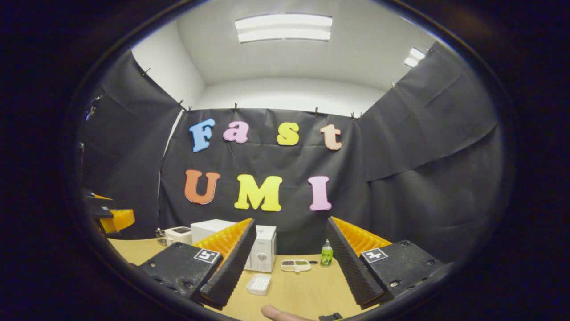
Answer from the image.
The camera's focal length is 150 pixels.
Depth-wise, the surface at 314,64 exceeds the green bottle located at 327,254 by 121.9 centimeters.
